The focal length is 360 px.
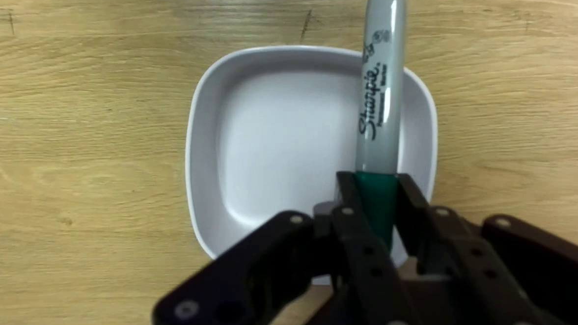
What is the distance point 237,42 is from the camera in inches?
11.74

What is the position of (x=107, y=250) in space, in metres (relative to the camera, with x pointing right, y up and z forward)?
(-0.173, -0.084, 0.350)

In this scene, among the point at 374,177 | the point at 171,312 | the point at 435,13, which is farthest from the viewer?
the point at 435,13

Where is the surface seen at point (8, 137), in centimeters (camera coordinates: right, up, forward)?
(-24.7, 2.2, 32.6)

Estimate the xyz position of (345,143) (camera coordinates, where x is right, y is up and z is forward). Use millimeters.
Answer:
(50, 17, 313)

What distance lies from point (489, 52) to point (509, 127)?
0.068 m

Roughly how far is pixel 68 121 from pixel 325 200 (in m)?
0.236

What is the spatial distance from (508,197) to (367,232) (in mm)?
273

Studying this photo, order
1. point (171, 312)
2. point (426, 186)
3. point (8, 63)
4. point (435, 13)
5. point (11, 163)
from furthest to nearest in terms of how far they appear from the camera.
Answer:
point (11, 163), point (8, 63), point (435, 13), point (426, 186), point (171, 312)

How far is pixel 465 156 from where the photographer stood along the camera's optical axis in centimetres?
31.6

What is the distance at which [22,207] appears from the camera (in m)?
0.342

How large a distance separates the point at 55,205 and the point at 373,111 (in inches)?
12.50

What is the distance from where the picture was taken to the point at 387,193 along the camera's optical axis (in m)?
0.155

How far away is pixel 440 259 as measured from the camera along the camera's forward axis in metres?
0.107

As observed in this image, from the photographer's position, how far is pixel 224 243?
0.314 metres

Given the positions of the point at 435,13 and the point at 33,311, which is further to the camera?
the point at 33,311

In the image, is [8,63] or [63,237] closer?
[8,63]

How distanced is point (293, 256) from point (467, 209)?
0.268 meters

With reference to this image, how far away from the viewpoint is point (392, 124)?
6.27 inches

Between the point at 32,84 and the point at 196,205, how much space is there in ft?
0.588

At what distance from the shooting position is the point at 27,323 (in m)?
0.374

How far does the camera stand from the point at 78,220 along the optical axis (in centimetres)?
34.3

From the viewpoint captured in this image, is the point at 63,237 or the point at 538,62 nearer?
the point at 538,62
